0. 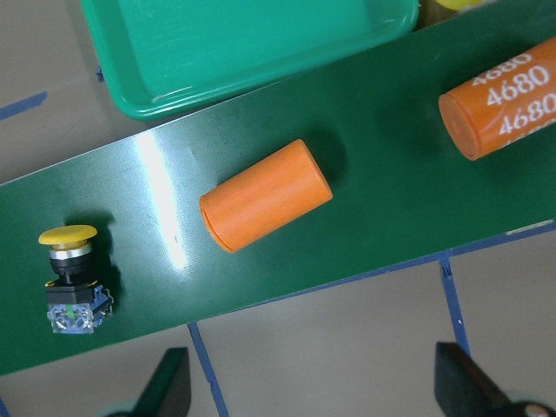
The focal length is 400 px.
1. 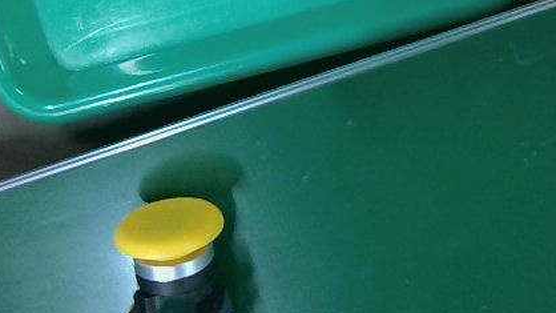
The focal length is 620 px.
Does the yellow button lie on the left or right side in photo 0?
left
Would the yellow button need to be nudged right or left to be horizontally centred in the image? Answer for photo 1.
right
